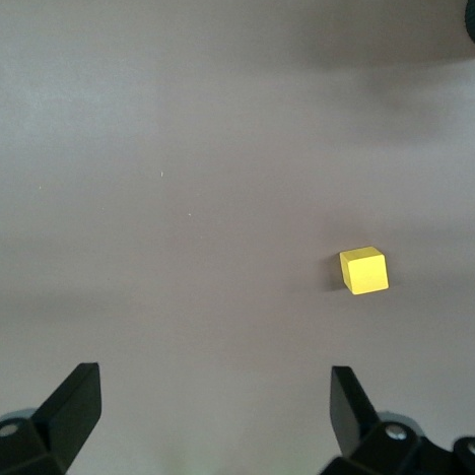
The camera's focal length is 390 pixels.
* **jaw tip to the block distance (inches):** 15.8
